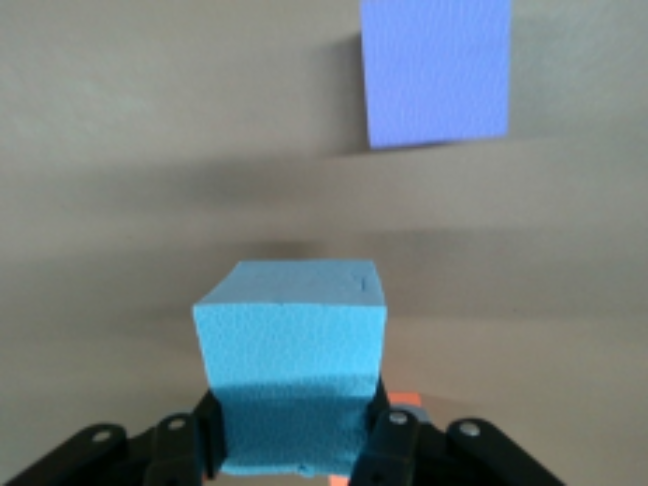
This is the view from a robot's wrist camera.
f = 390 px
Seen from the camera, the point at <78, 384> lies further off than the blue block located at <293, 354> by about 0.187 meters.
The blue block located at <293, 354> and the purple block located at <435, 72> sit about 0.129 meters from each other.
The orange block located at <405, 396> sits 0.288 meters from the camera.
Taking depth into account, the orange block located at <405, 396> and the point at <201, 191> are 0.204 meters apart.
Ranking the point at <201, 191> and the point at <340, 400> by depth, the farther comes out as the point at <201, 191>.
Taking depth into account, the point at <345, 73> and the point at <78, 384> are 0.310 meters apart.
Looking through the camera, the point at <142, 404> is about 0.313 meters away.
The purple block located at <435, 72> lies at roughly 0.166 meters from the camera.
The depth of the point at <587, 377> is 0.270 meters.
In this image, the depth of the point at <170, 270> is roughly 0.273 meters.
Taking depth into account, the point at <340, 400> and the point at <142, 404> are 0.251 meters apart.
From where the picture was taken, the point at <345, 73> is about 0.222 meters away.
